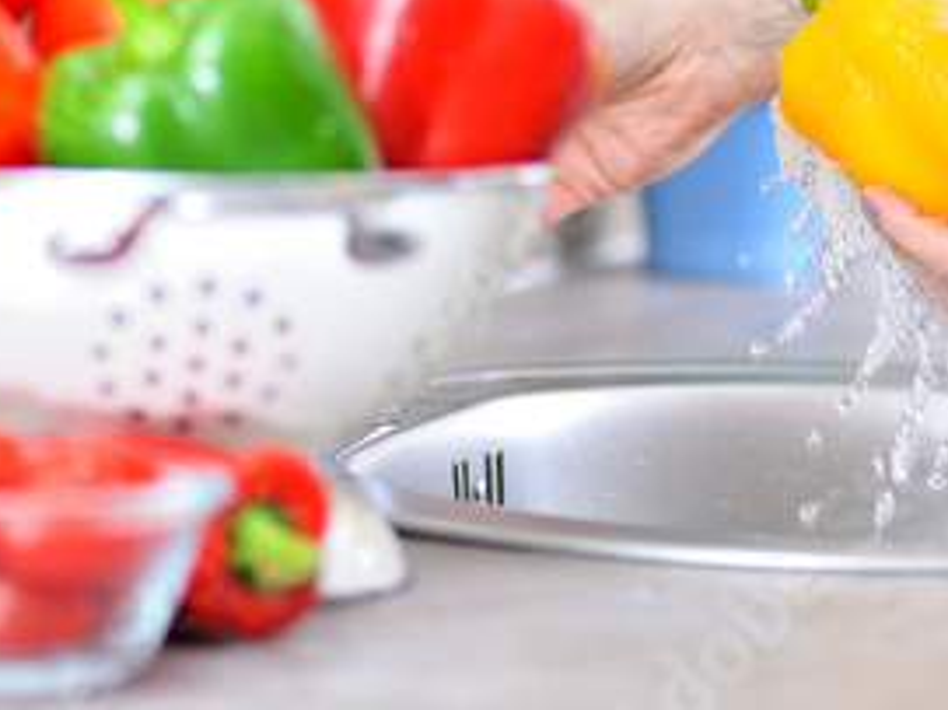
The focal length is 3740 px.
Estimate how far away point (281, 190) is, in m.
0.95
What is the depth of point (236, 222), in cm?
95.2
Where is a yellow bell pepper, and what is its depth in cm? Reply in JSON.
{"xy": [914, 85], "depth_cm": 127.7}
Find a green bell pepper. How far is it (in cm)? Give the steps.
Pixel: (201, 75)
Endpoints: (57, 57), (362, 110)
Size in the image = √((362 − 57)² + (110 − 57)²) = 310 px
Real size ≈ 7.9 cm
Depth = focal length × real size / size in the image = 3740 × 7.9 / 310 = 95.3 cm
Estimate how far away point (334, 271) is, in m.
0.97
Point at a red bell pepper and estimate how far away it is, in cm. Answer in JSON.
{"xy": [446, 36], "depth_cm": 100.2}
